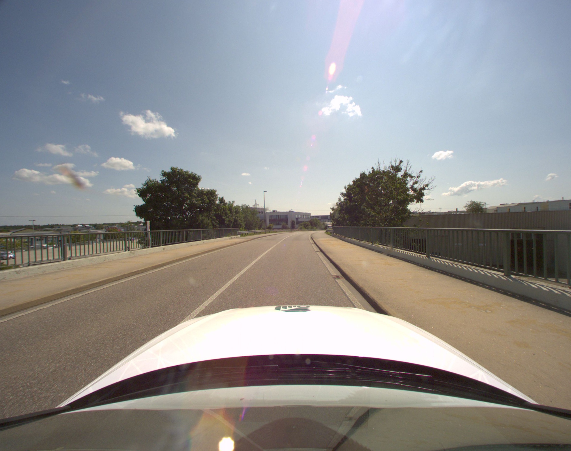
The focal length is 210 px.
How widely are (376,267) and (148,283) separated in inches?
257

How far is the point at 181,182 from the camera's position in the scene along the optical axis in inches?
928

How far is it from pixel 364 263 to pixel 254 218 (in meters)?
35.4

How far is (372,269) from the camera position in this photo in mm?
6329

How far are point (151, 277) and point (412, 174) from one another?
19.4 meters

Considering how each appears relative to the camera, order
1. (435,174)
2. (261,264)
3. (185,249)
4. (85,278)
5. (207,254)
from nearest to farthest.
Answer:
(85,278)
(261,264)
(207,254)
(185,249)
(435,174)

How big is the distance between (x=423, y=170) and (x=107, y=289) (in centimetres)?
2095

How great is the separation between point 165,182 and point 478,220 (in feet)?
159

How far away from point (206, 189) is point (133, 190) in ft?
24.5

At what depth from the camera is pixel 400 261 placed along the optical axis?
24.2 feet

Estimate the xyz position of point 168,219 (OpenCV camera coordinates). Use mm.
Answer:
(-13383, -709, 24743)

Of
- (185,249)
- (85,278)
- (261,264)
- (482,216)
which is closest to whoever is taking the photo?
(85,278)

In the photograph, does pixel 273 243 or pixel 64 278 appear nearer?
pixel 64 278

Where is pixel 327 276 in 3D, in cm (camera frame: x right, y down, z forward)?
(128, 153, 649)

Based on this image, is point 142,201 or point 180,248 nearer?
point 180,248

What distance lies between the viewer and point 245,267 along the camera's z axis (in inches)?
304

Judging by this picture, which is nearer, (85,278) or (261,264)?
(85,278)

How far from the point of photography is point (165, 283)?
5787mm

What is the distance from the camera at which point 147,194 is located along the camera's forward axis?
24220 millimetres

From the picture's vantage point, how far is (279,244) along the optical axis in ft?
57.1

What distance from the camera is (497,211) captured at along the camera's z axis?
3529 cm

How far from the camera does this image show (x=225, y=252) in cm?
1243

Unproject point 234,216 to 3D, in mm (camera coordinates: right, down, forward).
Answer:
(-7607, -1360, 31898)
